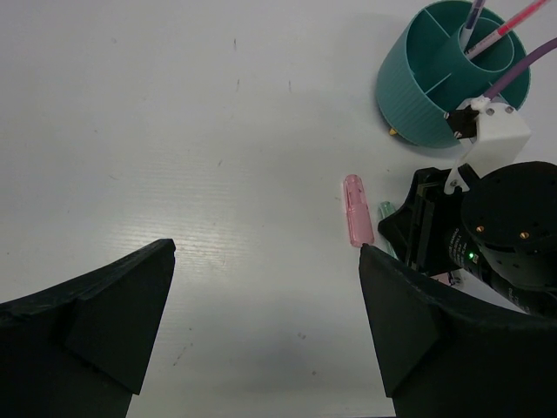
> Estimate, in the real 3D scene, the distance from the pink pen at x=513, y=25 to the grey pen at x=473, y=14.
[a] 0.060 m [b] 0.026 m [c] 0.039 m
[c] 0.039 m
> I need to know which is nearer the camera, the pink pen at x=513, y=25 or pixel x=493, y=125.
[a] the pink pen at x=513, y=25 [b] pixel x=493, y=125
[b] pixel x=493, y=125
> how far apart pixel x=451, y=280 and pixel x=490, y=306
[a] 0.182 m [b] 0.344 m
[b] 0.344 m
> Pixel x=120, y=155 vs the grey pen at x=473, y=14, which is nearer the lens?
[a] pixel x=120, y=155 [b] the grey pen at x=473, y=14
[b] the grey pen at x=473, y=14
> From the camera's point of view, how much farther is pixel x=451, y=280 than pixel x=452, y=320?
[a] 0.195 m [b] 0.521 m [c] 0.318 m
[c] 0.318 m
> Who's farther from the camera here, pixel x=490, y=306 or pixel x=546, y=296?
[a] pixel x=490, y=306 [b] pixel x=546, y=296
[b] pixel x=546, y=296
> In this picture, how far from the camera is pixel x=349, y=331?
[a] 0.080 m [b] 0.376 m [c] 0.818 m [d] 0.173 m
[b] 0.376 m
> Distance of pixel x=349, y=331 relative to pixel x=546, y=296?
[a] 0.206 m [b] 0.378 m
[a] 0.206 m
